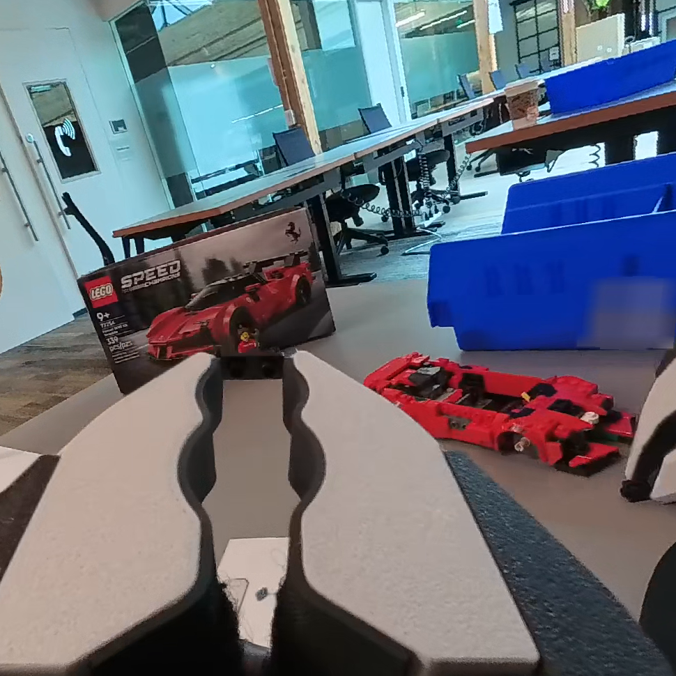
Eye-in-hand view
Estimate the distance from the camera to the spot at 453,270. Measure in m. Leave out the unit. 0.492
Tell me the distance from the camera to the spot at 269,619. Measure in m. Leave out the unit. 0.261
Could you check if the spot at 47,472 is closer to the camera than 0.05 m? Return a boolean. False
I want to know how far the spot at 449,330 is from the camera. Measure in m. Leave out the unit. 0.586
When you look at this photo, can you tell me which of the two, the spot at 434,154 or the spot at 619,75, is positioned farther away from the camera that took it? spot at 434,154
Tell me if the spot at 72,347 is beyond 3 m from the camera. Return a boolean. True
I need the actual distance from the spot at 72,347 to the spot at 453,270, not the on-screen one. Measure in m. Leave out the unit. 4.069
